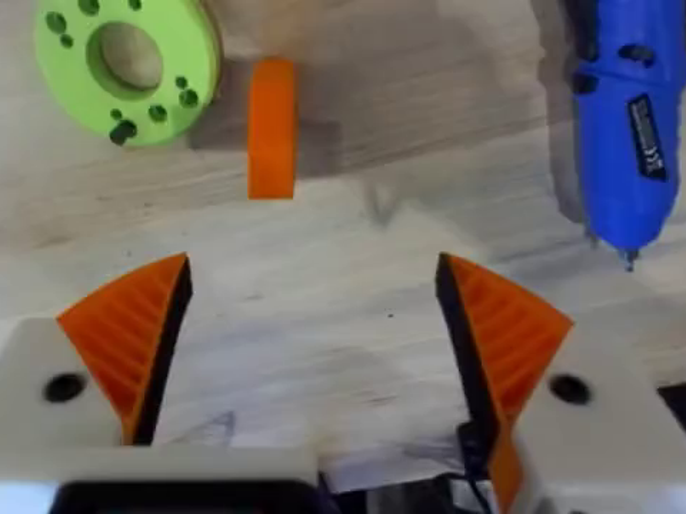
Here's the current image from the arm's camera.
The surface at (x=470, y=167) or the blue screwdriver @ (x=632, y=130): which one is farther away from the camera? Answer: the surface at (x=470, y=167)
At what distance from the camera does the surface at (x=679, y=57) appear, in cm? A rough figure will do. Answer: 25 centimetres
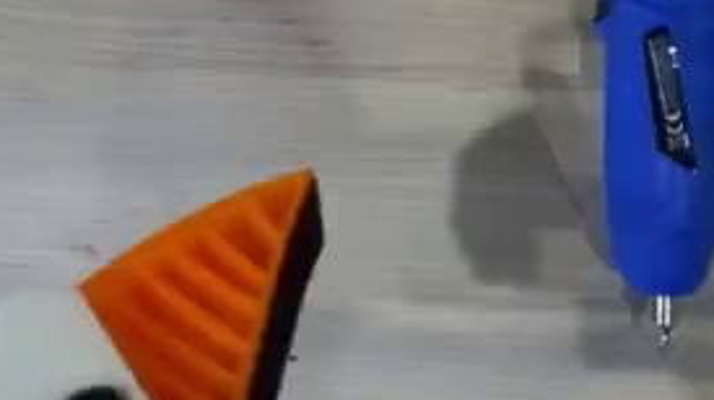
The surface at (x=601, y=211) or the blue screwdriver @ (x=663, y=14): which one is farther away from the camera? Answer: the surface at (x=601, y=211)
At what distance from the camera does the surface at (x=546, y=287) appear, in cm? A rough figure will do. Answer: 38 centimetres
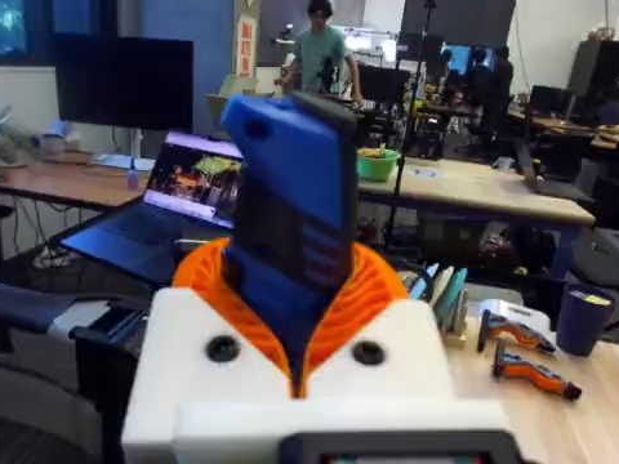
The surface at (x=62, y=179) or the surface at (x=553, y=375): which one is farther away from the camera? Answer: the surface at (x=62, y=179)
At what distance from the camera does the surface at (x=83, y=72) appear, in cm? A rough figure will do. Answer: 175 centimetres
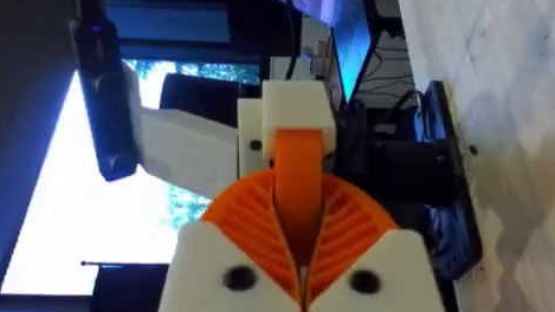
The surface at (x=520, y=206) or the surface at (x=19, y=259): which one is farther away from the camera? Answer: the surface at (x=19, y=259)
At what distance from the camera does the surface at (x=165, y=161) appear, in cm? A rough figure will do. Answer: 32 centimetres
